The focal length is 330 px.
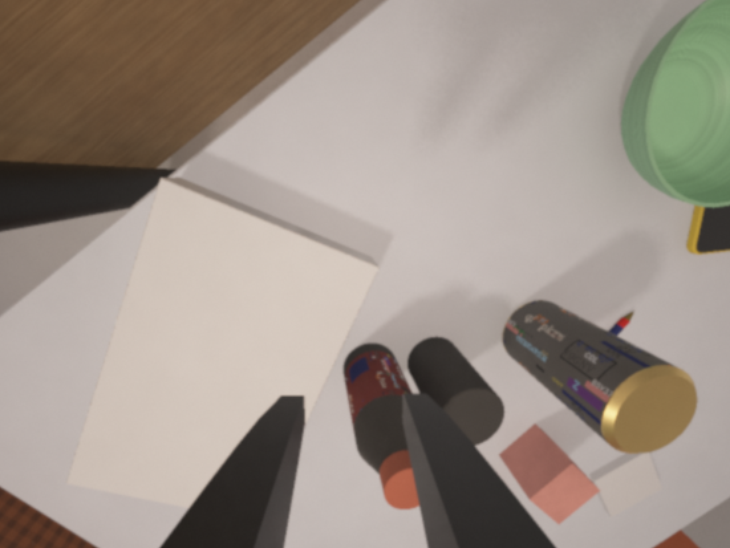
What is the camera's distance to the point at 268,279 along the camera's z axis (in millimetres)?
240

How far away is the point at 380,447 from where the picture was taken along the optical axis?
0.210 metres

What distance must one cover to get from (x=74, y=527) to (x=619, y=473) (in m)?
0.576

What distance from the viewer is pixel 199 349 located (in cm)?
24.6

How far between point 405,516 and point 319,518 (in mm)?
96

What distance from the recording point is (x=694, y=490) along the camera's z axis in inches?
17.53

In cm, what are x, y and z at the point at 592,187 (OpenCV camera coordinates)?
(20.0, -7.7, 30.2)

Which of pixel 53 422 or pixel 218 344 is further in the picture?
pixel 53 422

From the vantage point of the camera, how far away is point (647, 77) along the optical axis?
9.21 inches

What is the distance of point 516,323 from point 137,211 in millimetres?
330

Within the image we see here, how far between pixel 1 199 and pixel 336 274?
43.2 centimetres

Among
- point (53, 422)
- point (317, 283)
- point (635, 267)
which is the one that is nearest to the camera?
point (317, 283)

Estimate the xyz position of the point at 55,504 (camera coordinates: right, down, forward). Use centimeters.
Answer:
(-29.0, 21.5, 30.2)

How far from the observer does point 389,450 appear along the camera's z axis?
207 mm

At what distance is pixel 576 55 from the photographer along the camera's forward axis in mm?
267

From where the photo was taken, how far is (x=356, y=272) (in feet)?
0.820

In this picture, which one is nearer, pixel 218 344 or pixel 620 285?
pixel 218 344

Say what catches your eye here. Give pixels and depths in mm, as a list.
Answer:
- cylinder (455, 388): 247 mm
- can (601, 377): 225 mm
- bowl (710, 100): 291 mm
- cube (547, 474): 328 mm
- bottle (381, 419): 220 mm
- box (213, 341): 246 mm
